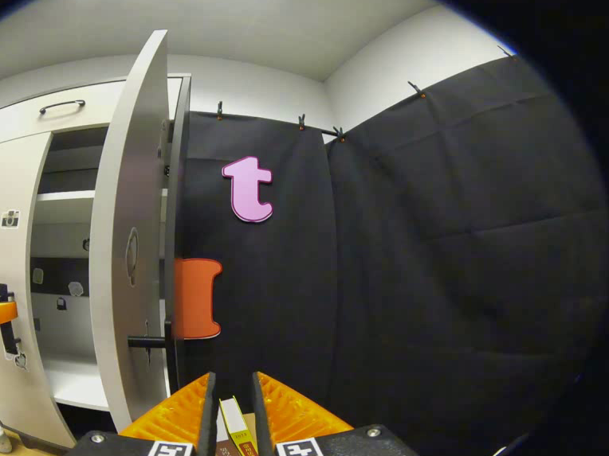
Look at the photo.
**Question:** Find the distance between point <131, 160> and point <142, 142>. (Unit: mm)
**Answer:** Roughly 48 millimeters.

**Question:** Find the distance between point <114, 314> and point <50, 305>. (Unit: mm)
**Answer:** Roughly 733 millimeters.

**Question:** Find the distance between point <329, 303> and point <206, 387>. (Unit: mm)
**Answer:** Roughly 924 millimeters.

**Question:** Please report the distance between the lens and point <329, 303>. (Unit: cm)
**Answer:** Roughly 97.8 centimeters.

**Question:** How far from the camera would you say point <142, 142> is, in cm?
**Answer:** Roughly 19.4 centimeters.

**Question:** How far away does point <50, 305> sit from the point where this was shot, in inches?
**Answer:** Roughly 17.5 inches.

